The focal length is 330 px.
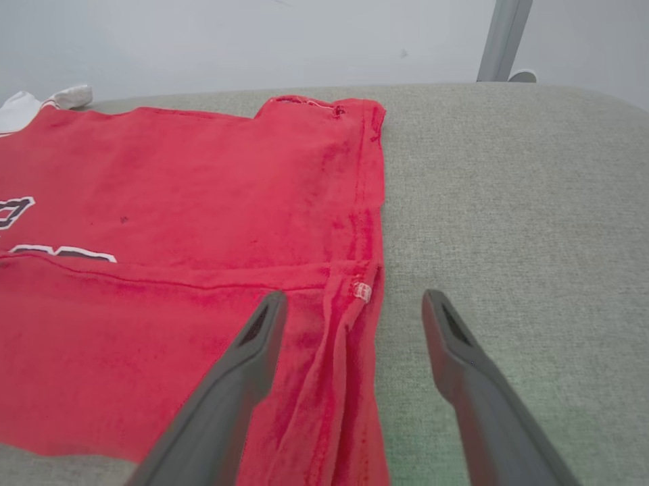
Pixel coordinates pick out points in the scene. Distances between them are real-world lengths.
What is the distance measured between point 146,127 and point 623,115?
0.377m

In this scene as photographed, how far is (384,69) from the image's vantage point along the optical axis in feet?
1.438

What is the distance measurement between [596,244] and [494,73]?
0.353m

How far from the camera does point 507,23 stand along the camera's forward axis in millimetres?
384

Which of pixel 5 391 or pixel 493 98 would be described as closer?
pixel 5 391

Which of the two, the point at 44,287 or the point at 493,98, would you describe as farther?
the point at 493,98

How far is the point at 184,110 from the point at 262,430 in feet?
0.834

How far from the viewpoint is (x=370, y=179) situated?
207mm

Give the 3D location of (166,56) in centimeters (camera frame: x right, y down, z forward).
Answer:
(-19.9, -23.7, 42.9)

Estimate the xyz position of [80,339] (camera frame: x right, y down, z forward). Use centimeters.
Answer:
(-11.0, 4.4, 15.6)

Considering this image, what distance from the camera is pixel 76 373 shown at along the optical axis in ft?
0.488

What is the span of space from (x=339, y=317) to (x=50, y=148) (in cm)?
24.8

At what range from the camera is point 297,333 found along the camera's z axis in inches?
5.75

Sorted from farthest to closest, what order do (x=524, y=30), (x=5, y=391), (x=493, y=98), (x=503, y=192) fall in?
(x=524, y=30), (x=493, y=98), (x=503, y=192), (x=5, y=391)

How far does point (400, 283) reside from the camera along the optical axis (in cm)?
17.1

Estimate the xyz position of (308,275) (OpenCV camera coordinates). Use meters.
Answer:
(-0.007, 0.016, 0.162)

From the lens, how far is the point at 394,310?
16.3cm

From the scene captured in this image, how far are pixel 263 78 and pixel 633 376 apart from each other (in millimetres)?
475

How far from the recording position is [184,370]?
5.69 inches

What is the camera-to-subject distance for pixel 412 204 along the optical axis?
0.203 metres

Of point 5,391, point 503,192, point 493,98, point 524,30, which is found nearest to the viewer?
point 5,391

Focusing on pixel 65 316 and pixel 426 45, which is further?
pixel 426 45

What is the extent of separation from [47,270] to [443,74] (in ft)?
1.542
